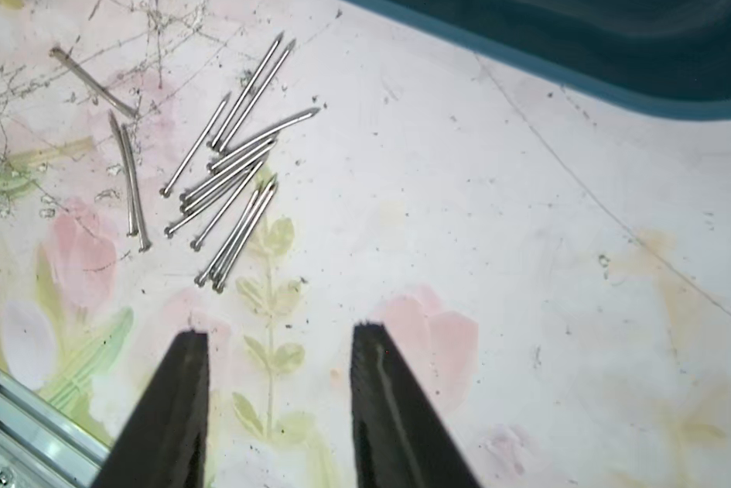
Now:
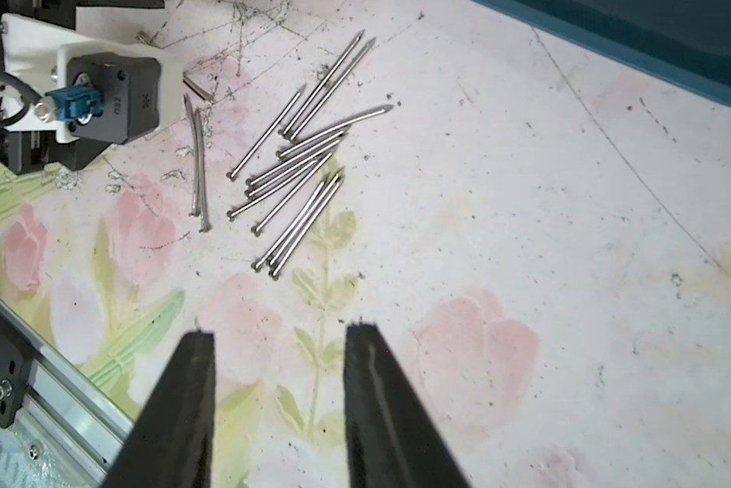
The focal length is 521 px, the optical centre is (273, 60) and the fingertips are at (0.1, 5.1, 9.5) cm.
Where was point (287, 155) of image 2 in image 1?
[219, 166]
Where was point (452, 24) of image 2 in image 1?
[370, 20]
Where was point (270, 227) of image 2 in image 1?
[209, 240]
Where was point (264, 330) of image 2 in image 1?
[215, 341]
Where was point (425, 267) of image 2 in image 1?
[364, 267]
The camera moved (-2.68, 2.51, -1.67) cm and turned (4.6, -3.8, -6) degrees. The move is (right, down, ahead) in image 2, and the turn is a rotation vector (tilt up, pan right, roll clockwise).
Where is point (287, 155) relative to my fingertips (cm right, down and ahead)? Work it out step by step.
Match in image 1: (219, 166)
Lens distortion: small
Corrected for the turn = (219, 166) rotated by (-4.6, 3.8, 6) degrees = (240, 205)
Parallax in y = 205 - 155 = 50 px
Pixels from centre = 205 - 60 = 145 px
Depth = (focal length * move down - pixels from centre * move ahead) / parallax = (521 * 2.51 - 145 * (-1.67)) / 50 = (1307.71 - (-242.15)) / 50 = 1549.86 / 50 = 31.0 cm
Right of the camera ≈ 0.8 cm
Down from the camera ≈ 5.3 cm
From the fingertips = (right, down, depth) - fingertips = (0.8, 5.3, 31.0) - (0.1, 5.1, 9.5) = (0.7, 0.2, 21.5) cm
Would closing now pinch that exact spot? no
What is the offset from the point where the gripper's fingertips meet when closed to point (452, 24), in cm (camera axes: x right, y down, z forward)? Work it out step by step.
Match in image 1: (370, 20)
Lens distortion: small
Corrected for the turn = (370, 20) rotated by (-4.6, 3.8, 6) degrees = (407, 74)
Parallax in y = 74 - 24 = 50 px
Pixels from centre = 74 - 60 = 14 px
Depth = (focal length * move down - pixels from centre * move ahead) / parallax = (521 * 2.51 - 14 * (-1.67)) / 50 = (1307.71 - (-23.38)) / 50 = 1331.09 / 50 = 26.6 cm
Right of the camera = (x - centre x) * depth / focal length = (452 - 273) * 26.6 / 521 = 9.1 cm
Down from the camera = (y - centre y) * depth / focal length = (24 - 60) * 26.6 / 521 = -1.8 cm
From the fingertips = (right, down, depth) - fingertips = (9.1, -1.8, 26.6) - (0.1, 5.1, 9.5) = (9.0, -6.9, 17.1) cm
Would closing now pinch that exact spot? no
